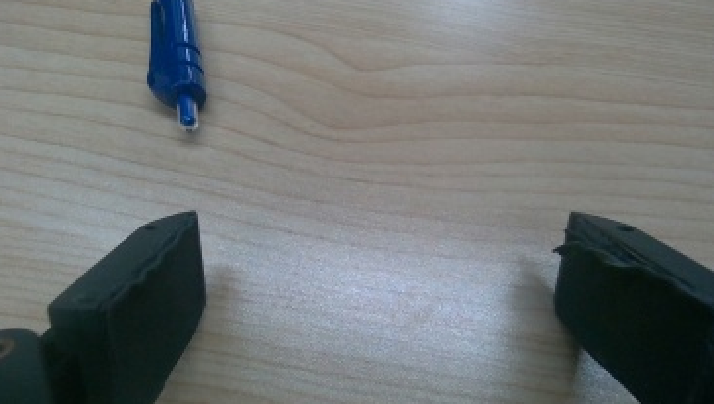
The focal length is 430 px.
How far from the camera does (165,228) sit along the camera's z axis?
79 mm

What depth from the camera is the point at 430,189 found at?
0.386 ft

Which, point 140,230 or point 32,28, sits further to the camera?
point 32,28

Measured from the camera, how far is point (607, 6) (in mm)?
155

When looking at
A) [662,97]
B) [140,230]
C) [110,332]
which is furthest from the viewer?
[662,97]

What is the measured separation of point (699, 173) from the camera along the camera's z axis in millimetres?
123

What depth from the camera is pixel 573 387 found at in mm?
95

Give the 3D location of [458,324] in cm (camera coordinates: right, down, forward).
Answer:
(2.4, 2.9, 10.1)

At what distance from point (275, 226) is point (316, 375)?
3.8 cm

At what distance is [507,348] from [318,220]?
55mm

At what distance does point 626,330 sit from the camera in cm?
7.1

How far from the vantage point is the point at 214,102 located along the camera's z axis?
0.426 feet

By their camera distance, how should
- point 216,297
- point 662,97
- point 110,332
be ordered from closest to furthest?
point 110,332 → point 216,297 → point 662,97

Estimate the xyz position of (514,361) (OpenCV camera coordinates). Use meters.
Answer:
(0.036, 0.036, 0.097)

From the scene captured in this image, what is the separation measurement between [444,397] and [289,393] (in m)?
0.03

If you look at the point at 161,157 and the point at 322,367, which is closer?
the point at 322,367

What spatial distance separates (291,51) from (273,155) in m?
0.04

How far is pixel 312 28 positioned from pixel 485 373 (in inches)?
4.68

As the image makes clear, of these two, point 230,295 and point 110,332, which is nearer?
point 110,332

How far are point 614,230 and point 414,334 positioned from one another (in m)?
0.05

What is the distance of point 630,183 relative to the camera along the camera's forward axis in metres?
0.12

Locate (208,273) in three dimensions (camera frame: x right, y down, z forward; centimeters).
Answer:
(-3.7, 1.8, 10.4)

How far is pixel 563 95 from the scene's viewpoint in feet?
0.44
